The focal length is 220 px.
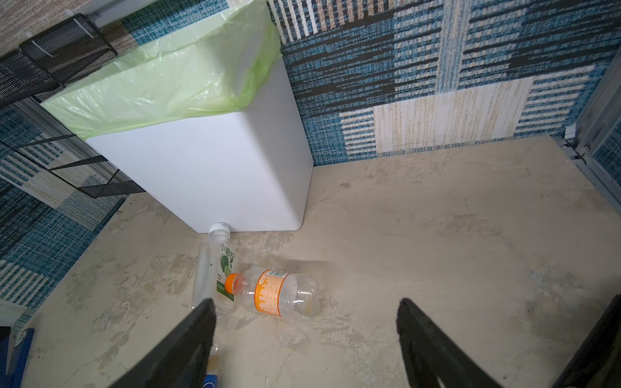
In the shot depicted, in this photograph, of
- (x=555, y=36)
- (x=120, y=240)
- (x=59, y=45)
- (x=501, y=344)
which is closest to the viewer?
(x=501, y=344)

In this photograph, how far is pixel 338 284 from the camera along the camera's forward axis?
346 millimetres

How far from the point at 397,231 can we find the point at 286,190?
19.9 centimetres

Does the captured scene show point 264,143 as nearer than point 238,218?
Yes

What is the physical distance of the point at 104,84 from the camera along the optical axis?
9.75 inches

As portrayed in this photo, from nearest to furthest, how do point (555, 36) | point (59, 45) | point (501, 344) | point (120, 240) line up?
point (501, 344) → point (555, 36) → point (59, 45) → point (120, 240)

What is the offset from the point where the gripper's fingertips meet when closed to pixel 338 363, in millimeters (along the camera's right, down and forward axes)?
(42, 159, 189)

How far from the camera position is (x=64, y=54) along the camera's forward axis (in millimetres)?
425

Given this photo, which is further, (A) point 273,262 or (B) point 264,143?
(A) point 273,262

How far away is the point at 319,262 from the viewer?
1.243 ft

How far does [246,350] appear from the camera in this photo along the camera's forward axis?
0.33m

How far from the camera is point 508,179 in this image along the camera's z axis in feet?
1.21

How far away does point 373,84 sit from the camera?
410 mm

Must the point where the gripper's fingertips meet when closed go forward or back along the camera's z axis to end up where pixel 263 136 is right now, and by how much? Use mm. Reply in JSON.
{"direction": "forward", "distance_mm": 201}

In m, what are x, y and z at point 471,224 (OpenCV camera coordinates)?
(0.257, 0.049, 0.342)

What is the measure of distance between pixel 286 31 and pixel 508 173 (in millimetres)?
443

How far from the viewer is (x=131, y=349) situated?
383 mm

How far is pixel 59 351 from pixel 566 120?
3.398 ft

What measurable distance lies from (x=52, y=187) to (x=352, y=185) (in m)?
0.82

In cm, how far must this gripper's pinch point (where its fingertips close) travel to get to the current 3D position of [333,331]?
25.5

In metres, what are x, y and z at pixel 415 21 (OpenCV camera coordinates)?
(0.165, -0.244, 0.334)

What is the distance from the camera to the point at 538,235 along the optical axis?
30.6 cm

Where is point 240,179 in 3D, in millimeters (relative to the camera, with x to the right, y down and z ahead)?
(-103, -17, 338)

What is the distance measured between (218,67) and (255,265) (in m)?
0.32

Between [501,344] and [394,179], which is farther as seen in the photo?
[394,179]

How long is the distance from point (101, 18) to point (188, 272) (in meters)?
0.45

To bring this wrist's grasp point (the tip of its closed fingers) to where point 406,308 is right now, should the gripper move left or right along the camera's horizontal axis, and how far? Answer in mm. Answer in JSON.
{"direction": "right", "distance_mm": 41}
